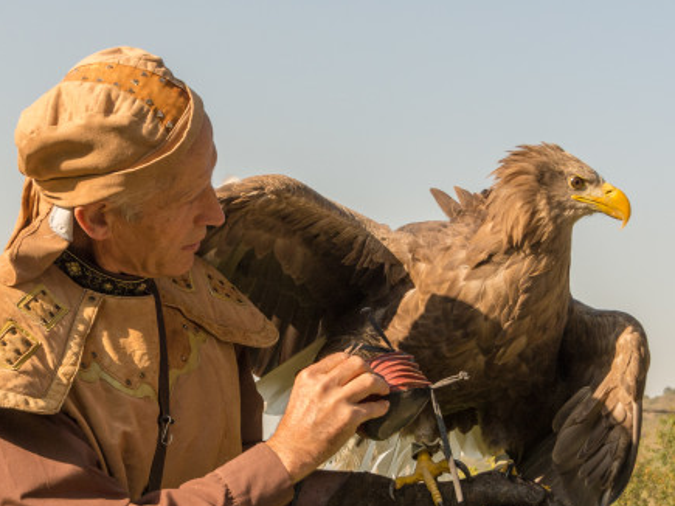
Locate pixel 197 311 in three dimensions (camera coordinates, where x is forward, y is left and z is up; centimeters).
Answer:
(202, 22, -9)

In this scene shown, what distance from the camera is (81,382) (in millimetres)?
1791

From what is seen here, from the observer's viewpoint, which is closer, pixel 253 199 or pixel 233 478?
pixel 233 478

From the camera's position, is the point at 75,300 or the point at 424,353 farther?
the point at 424,353

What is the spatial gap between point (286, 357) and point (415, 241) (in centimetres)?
57

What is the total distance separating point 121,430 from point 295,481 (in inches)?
10.8

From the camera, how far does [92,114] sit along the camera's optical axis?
173 cm

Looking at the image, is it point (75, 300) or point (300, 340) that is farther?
point (300, 340)

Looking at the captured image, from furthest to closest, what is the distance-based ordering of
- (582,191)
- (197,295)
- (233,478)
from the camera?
(582,191)
(197,295)
(233,478)

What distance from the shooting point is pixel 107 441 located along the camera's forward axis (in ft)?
5.94

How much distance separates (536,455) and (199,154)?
7.02ft

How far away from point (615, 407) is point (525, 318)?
1.65 ft

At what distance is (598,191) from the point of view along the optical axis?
411 cm

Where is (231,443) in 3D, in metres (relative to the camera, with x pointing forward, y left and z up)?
(2.07, 0.17, -0.31)

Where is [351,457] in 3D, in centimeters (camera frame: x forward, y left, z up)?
(459, -5, -73)

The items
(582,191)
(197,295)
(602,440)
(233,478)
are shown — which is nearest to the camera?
(233,478)

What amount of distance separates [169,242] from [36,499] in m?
0.44

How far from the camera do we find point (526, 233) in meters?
3.91

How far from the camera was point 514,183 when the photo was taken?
410 cm

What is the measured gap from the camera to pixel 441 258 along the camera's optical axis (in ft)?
13.0

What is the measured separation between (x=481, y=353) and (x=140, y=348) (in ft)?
6.62

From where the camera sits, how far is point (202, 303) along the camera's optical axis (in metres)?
2.03

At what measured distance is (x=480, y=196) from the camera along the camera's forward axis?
4.14 meters
